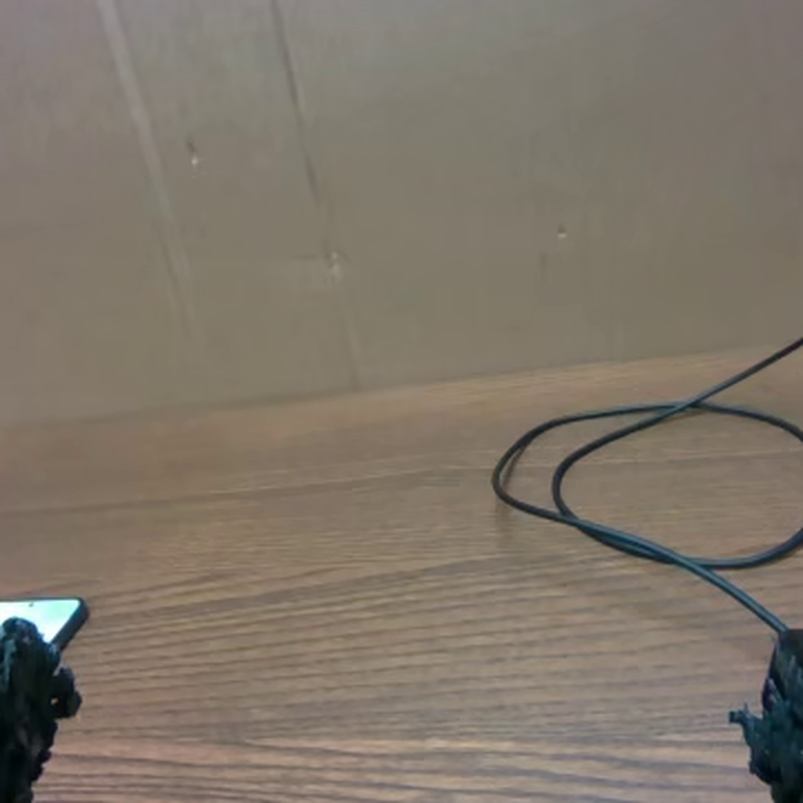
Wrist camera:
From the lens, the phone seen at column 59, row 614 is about 16.4 inches away.
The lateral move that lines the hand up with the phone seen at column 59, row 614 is 8.2 inches to the left.
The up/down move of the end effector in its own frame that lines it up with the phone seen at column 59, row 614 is 8.5 inches down.
